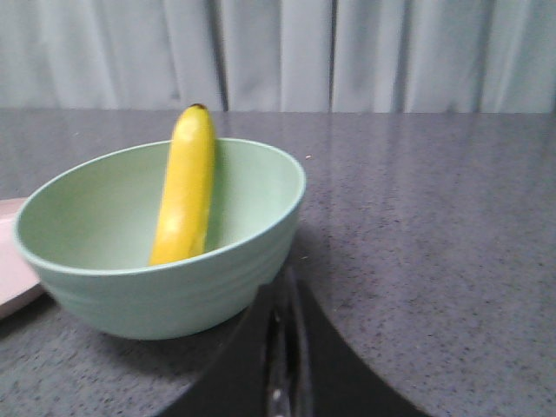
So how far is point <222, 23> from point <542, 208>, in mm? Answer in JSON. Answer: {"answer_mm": 552}
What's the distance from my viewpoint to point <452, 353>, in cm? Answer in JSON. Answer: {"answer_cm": 28.8}
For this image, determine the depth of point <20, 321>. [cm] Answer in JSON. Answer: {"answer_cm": 34.1}
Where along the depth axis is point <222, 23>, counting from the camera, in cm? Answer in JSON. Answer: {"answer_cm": 72.6}
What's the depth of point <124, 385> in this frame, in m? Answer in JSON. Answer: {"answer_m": 0.282}
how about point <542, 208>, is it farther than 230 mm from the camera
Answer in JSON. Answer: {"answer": true}
